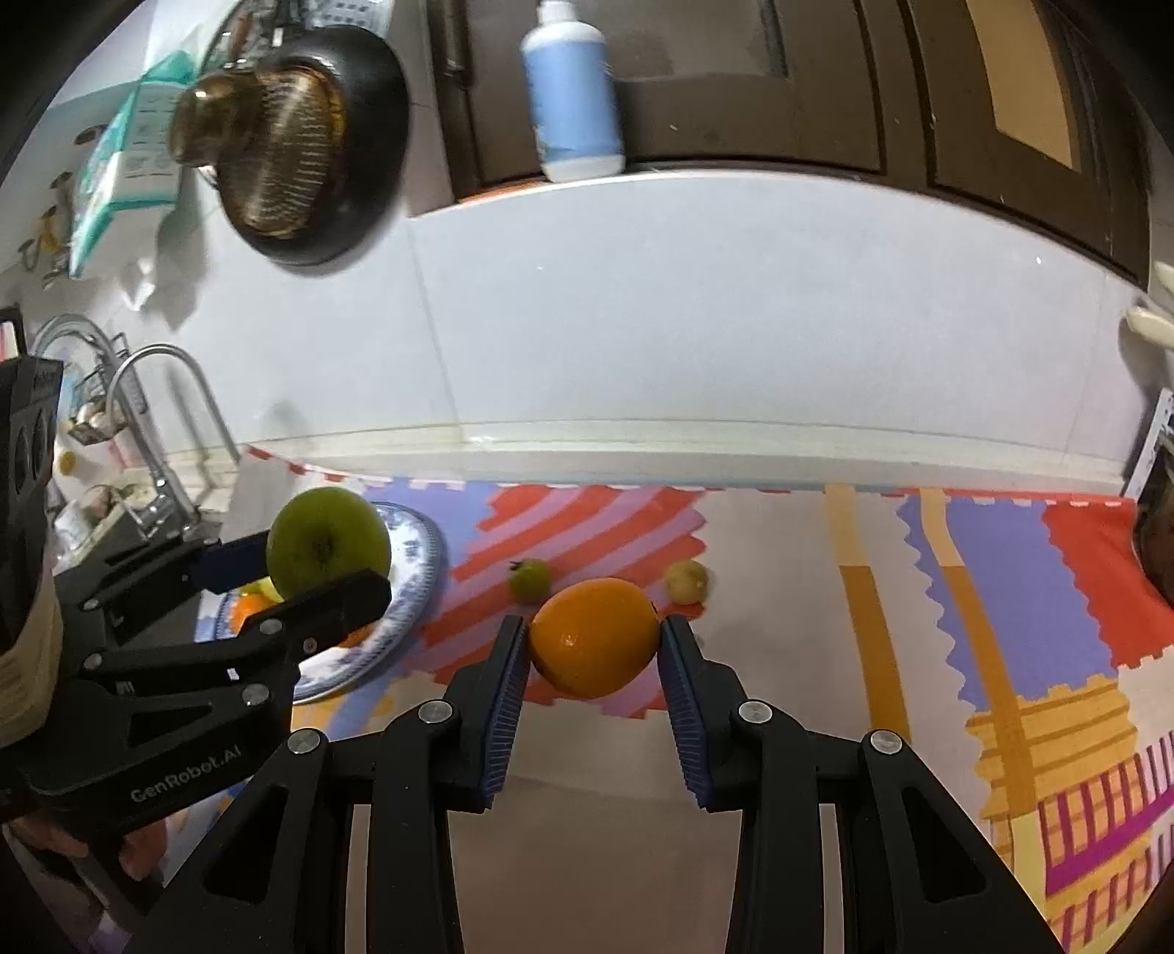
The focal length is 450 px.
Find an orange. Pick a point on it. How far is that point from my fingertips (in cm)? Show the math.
Where the fingertips would meet: pixel (597, 629), depth ≈ 12.9 cm
Orange: pixel (595, 637), depth ≈ 10.5 cm
Forward = object depth - fingertip depth = 10.5 - 12.9 = -2.4 cm
Right of the fingertips ≈ -0.1 cm
Down from the fingertips ≈ -0.5 cm
Total distance = √(forward² + right² + down²) = √((-2.4)² + (-0.1)² + (-0.5)²) = 2.5 cm
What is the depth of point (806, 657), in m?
0.231
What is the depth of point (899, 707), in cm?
19.0
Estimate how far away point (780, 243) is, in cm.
24.1
